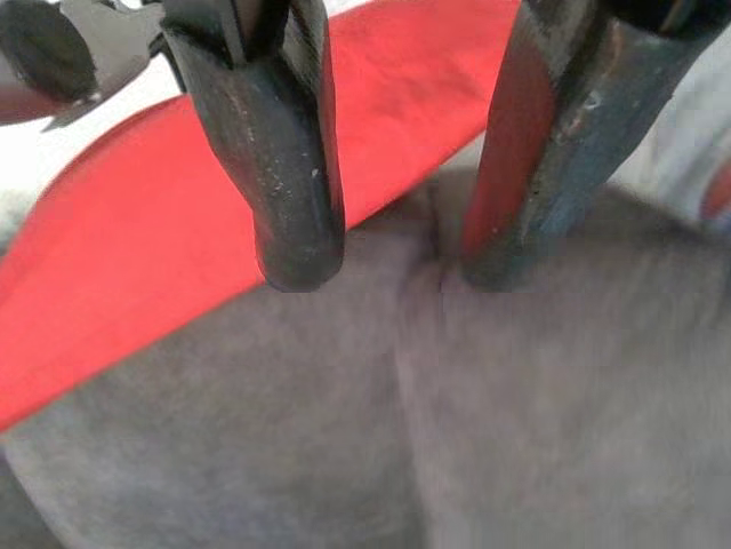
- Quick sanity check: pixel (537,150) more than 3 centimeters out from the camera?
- Yes.
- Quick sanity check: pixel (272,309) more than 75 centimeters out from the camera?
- No.
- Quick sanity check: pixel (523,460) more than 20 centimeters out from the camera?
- Yes.
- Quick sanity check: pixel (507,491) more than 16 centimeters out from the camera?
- Yes.
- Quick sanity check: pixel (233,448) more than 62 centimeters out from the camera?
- No.
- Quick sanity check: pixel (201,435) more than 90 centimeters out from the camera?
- No.
